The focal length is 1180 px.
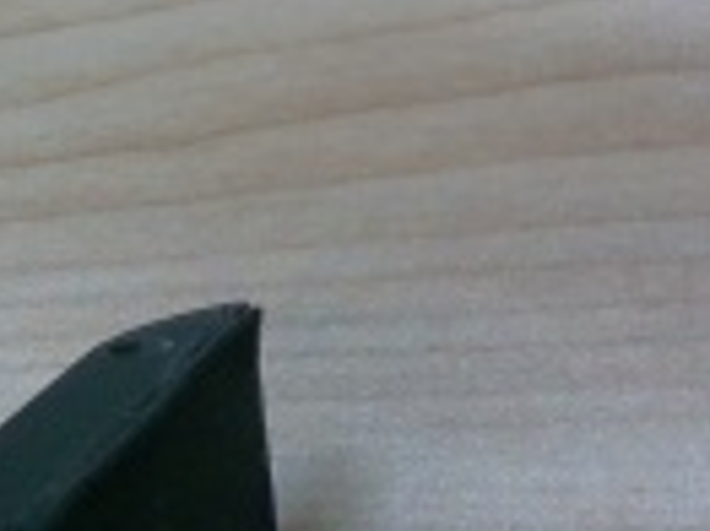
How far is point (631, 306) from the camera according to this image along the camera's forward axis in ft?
0.362

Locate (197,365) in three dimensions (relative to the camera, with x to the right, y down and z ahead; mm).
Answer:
(-10, 7, 83)

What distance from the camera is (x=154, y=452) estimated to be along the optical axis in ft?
0.252

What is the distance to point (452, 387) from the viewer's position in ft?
0.362

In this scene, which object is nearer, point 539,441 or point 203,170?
point 539,441

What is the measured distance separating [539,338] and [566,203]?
1.5cm

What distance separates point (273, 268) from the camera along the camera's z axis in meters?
0.121

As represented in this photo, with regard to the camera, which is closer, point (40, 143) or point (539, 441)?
point (539, 441)

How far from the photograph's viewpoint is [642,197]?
116 mm

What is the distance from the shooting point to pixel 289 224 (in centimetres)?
12.3

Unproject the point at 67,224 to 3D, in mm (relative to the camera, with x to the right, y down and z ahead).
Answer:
(-27, -4, 129)

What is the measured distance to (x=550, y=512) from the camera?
0.102m

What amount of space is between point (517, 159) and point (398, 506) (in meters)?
0.038

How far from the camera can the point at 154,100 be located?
0.135m

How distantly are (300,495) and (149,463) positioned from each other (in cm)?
3.4

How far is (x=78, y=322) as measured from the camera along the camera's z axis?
122 mm

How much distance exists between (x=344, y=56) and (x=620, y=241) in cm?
3.8

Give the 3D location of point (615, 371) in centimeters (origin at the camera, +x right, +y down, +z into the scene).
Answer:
(2.4, 1.0, 10.7)

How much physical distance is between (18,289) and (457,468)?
4.8 cm
